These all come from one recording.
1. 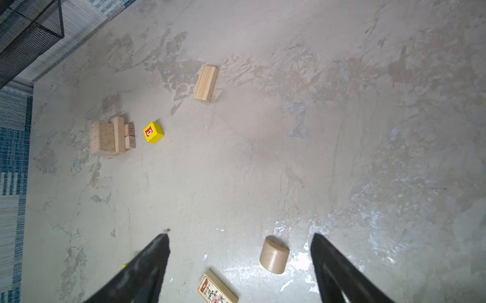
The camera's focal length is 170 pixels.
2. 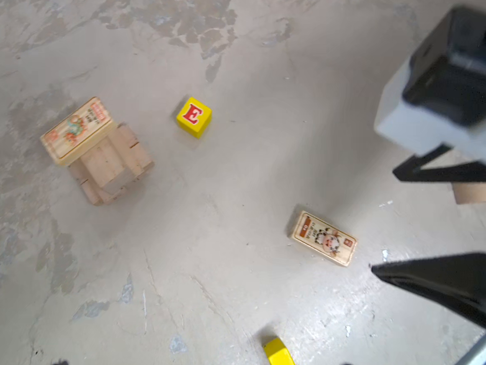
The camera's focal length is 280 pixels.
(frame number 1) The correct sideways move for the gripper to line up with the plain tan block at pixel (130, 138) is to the left.
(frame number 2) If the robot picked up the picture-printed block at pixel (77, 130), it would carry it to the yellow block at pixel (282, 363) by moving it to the right in the frame.
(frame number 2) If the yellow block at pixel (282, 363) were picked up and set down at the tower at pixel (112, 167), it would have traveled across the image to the left.
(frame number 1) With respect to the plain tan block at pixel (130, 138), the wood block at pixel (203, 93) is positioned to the right in the frame.
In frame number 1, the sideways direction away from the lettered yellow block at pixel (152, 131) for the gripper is right.
